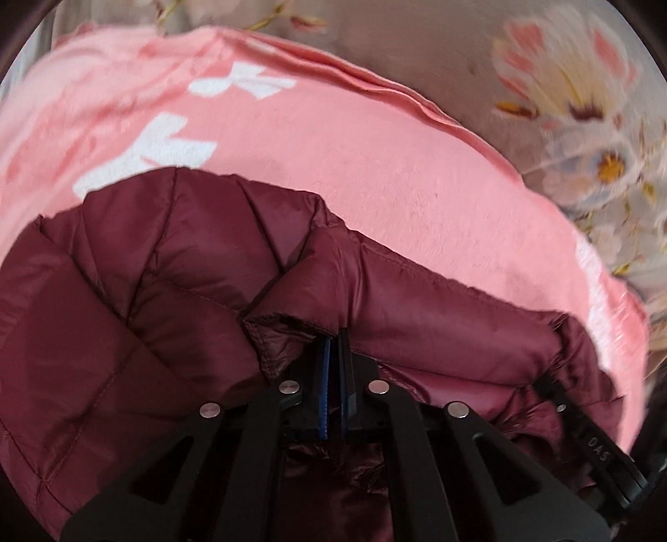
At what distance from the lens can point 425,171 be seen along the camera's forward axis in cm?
20.1

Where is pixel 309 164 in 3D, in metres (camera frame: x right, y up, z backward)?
(-0.017, 0.076, -0.173)

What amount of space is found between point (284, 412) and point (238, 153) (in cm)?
16.7

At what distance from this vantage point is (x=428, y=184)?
195 mm

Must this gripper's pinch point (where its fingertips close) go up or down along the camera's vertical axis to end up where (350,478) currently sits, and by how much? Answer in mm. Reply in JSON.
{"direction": "down", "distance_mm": 44}

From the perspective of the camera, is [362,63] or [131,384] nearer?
[131,384]

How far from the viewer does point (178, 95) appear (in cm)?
17.0

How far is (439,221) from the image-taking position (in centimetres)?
17.9

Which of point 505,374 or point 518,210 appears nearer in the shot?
point 505,374

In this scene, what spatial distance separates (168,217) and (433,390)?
0.501 feet

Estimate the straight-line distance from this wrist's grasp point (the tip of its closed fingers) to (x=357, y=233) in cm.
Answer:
5.6

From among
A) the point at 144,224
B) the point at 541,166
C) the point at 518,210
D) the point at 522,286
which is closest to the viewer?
the point at 144,224

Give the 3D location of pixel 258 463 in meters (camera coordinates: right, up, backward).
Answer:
(-0.017, -0.044, -0.044)

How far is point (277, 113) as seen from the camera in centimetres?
19.0

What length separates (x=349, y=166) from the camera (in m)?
0.182

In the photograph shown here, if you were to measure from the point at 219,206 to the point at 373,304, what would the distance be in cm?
8.6

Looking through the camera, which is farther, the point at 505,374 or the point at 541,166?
the point at 541,166

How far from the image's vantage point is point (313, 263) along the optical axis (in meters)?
0.109

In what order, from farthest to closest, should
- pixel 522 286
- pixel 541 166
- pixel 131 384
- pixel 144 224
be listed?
pixel 541 166 → pixel 522 286 → pixel 144 224 → pixel 131 384

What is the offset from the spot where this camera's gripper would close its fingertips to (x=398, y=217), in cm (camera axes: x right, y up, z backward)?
(4.6, 7.1, -4.1)

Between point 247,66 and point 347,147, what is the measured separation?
0.178 meters

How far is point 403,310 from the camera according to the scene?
0.113 meters

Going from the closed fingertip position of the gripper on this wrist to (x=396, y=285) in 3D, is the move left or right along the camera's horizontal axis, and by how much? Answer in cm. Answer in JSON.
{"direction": "right", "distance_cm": 3.0}

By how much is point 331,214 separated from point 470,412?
0.110m

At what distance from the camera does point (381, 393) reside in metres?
0.069

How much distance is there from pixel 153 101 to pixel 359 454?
0.984ft

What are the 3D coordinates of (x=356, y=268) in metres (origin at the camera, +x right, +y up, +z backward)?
(0.011, 0.001, -0.117)
